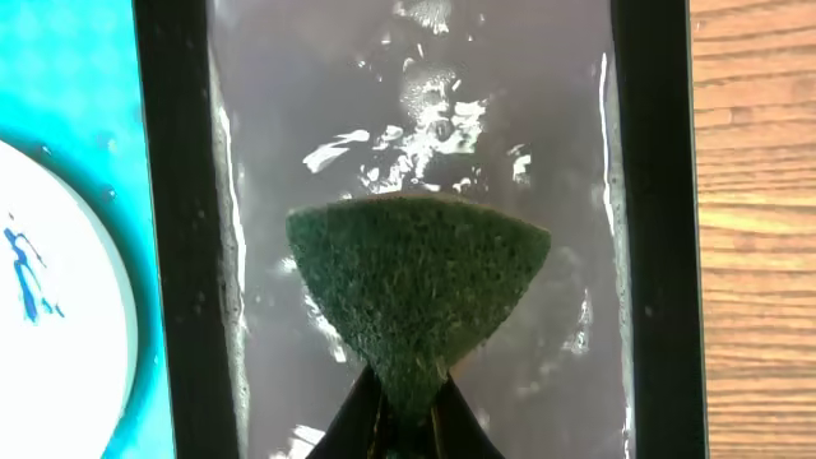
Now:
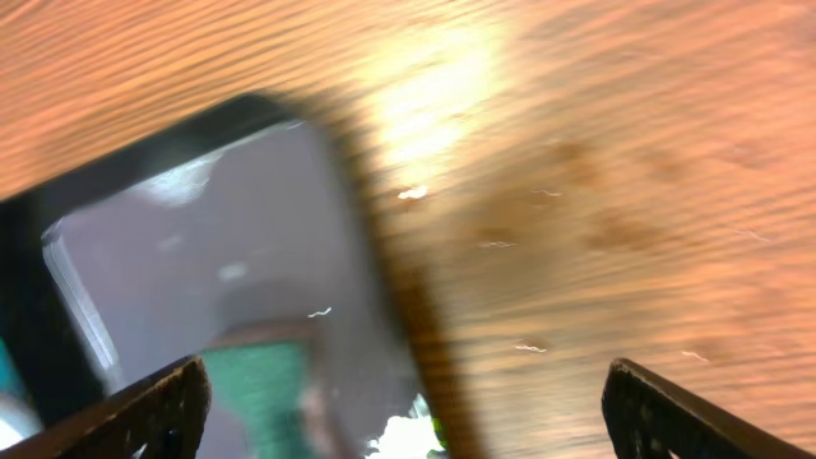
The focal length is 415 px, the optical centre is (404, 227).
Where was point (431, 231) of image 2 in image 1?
hidden
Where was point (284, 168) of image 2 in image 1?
out of view
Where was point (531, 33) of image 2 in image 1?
out of view
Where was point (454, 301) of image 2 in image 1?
hidden
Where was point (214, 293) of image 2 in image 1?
[402, 102]
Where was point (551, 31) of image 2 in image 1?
out of view
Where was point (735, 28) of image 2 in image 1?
out of view
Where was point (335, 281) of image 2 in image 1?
[557, 120]
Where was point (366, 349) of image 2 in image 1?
[565, 208]
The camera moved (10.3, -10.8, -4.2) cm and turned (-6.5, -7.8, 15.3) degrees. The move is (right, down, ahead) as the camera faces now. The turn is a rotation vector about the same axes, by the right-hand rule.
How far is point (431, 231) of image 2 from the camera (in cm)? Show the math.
Match in image 1: hidden, so can't triangulate
Estimated depth ≈ 19.2 cm
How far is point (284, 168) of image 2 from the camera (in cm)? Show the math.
Match in image 1: out of view, so can't triangulate
Estimated depth ≈ 19.2 cm
